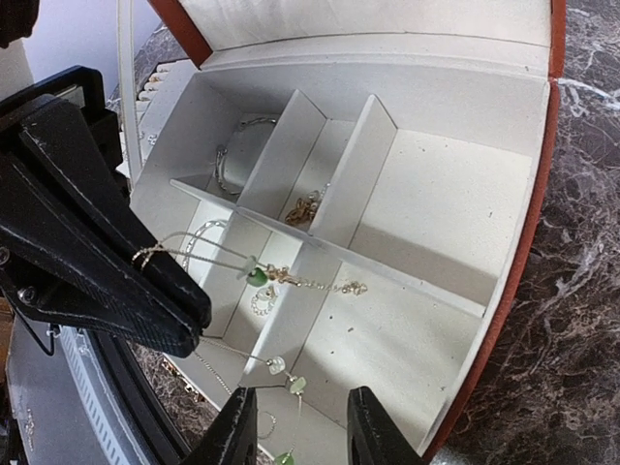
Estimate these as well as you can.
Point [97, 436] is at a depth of 26 cm.
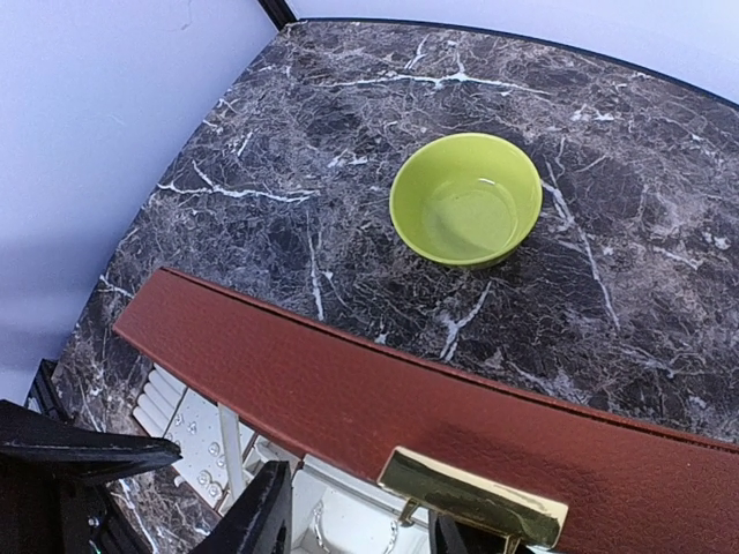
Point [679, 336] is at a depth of 22 cm.
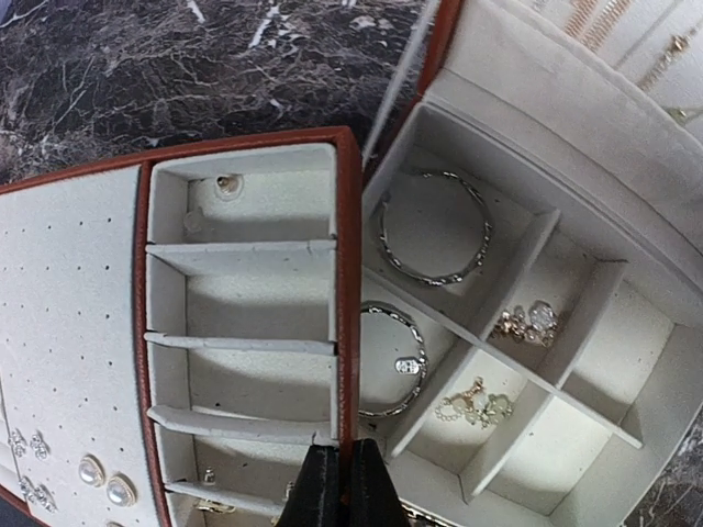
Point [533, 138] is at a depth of 15 cm.
